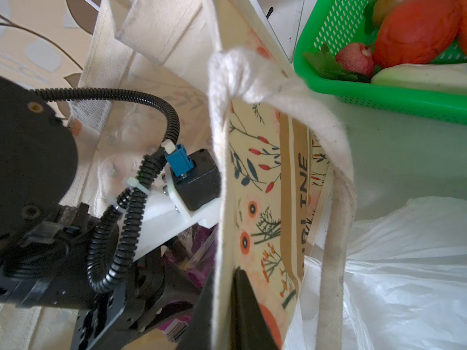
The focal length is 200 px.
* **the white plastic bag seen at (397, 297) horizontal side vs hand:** right
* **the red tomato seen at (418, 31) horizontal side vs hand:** right
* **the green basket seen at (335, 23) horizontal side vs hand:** right
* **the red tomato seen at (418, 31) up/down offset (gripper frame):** up by 0.119 m
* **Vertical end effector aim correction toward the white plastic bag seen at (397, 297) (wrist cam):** down
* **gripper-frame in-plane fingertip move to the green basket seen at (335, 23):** right by 0.157 m, then up by 0.136 m
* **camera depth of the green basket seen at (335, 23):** 0.277 m
